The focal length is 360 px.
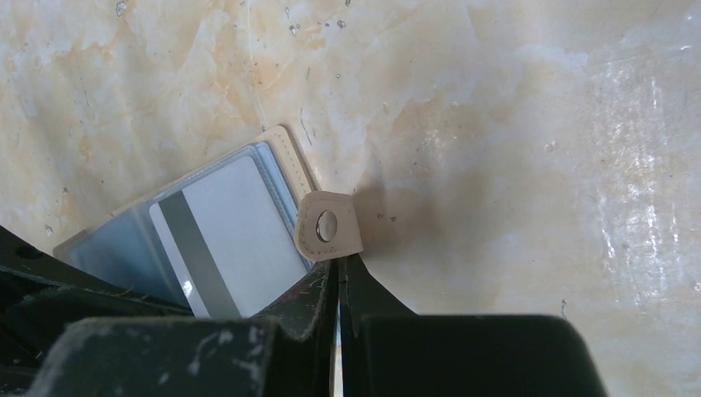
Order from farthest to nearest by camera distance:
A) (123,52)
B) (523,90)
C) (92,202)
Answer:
1. (92,202)
2. (123,52)
3. (523,90)

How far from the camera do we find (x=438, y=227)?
0.134 metres

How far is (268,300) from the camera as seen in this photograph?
160 millimetres

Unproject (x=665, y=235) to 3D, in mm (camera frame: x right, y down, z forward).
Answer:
(94, 10, 106)

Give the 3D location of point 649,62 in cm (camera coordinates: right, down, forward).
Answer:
(8.4, -3.9, 9.9)

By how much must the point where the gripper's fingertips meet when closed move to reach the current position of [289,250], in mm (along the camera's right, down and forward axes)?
(-23, 1, 7)

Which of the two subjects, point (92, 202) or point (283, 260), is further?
point (92, 202)

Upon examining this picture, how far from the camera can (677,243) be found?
0.105 meters

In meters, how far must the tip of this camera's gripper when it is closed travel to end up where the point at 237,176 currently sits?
0.055

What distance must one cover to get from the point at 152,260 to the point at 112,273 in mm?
28

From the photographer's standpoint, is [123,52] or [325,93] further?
[123,52]

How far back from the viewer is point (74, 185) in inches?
8.85

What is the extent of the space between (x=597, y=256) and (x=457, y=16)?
90 millimetres

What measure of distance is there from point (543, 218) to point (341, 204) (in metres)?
0.071

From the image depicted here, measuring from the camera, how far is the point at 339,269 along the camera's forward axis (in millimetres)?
115

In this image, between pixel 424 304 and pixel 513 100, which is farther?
pixel 424 304

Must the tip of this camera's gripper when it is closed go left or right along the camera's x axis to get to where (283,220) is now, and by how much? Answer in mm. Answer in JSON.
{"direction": "left", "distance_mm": 25}

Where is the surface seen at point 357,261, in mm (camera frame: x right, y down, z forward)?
(2, 20, 120)

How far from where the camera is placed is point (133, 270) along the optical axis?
0.609 ft

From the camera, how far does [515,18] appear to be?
0.109 metres

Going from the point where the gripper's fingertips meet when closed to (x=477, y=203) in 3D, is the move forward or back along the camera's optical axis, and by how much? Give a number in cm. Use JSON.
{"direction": "back", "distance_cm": 2.3}

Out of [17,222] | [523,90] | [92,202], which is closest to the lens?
[523,90]

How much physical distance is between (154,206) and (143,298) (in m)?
0.042

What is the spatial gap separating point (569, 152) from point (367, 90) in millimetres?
71

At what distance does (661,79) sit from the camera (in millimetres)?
99

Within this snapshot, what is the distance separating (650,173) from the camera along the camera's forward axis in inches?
4.10

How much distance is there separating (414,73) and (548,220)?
6.8 cm
